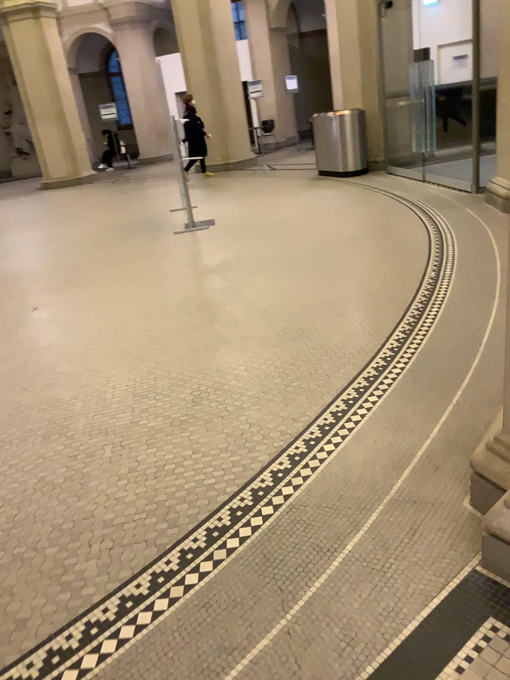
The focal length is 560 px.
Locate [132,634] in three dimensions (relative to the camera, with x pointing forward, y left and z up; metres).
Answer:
(1.63, 0.35, -0.87)

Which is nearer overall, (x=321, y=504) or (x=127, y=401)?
(x=321, y=504)

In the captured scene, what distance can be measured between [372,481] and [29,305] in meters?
3.78

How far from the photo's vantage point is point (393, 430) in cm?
242

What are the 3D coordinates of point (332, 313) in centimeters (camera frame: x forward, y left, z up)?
(379, -53, 13)

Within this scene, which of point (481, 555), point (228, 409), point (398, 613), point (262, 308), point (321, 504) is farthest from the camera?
point (262, 308)

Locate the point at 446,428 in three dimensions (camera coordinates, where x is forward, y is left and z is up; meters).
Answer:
(2.36, -0.81, -0.40)

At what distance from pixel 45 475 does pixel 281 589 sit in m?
1.25

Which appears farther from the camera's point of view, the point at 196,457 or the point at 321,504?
the point at 196,457

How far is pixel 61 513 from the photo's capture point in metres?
2.19

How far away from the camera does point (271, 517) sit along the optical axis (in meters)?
2.02

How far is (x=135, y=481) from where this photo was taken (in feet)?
7.64

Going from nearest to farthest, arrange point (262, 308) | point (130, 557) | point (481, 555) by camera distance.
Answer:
point (481, 555)
point (130, 557)
point (262, 308)

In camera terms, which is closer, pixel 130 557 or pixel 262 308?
pixel 130 557

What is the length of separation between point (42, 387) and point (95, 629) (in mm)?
1927

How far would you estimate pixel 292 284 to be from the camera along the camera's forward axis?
4.47 meters

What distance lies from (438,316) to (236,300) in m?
1.52

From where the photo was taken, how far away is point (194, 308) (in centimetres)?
428

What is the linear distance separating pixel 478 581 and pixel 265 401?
4.49 feet

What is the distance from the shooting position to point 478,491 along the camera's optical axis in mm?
1908

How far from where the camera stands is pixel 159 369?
10.9 ft

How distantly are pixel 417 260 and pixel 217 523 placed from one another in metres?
3.24

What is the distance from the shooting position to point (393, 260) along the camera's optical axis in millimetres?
4691
